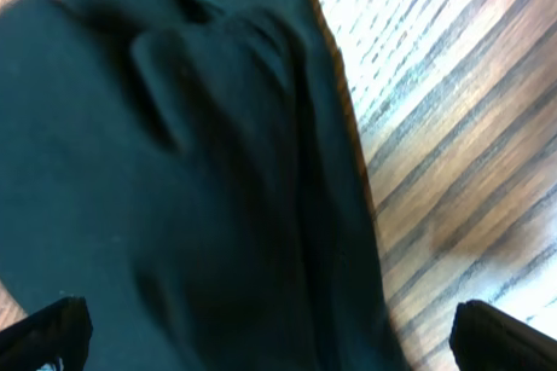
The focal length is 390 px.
Input: Euclidean distance, fingertips → the fabric @ (181, 154)? Answer in mm. Roughly is fine.
Output: 50
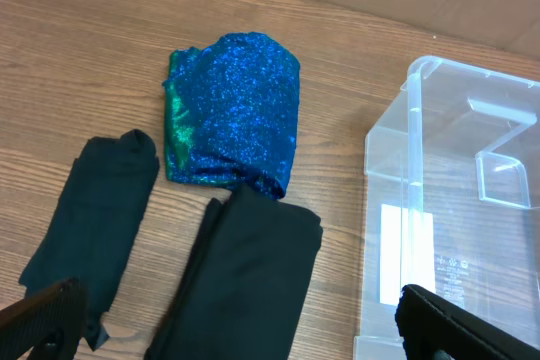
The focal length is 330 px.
Input: Euclidean distance, fingertips → the black cloth @ (83, 251)? Answer in mm. Roughly is fine.
Output: 301
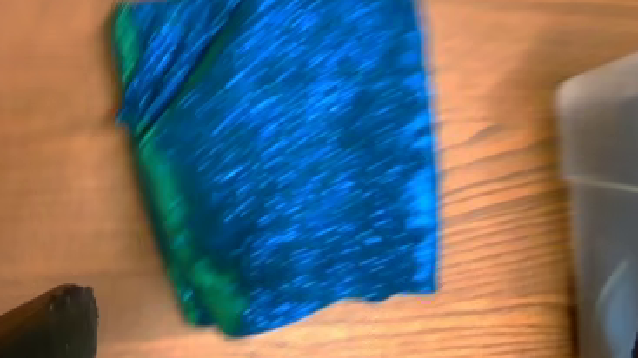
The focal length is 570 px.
Input: Euclidean distance, fingertips → the fabric @ (275, 115)? Answer in mm. Roughly is fine.
Output: 189
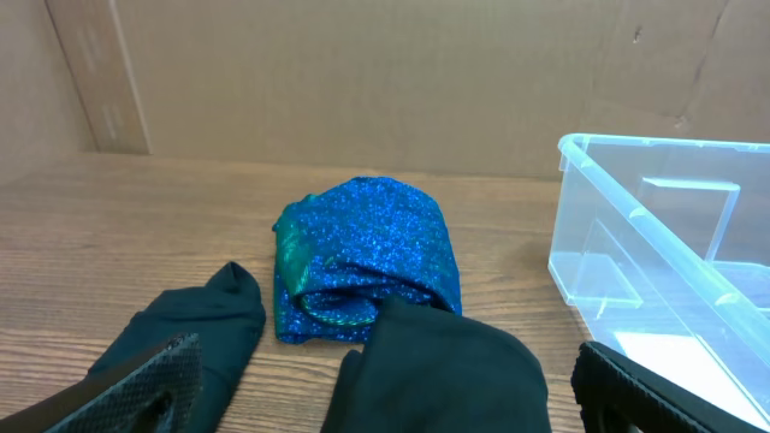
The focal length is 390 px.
Input: Euclidean distance, fingertips → the container @ (658, 259)? Answer in mm. Roughly is fine.
Output: 212
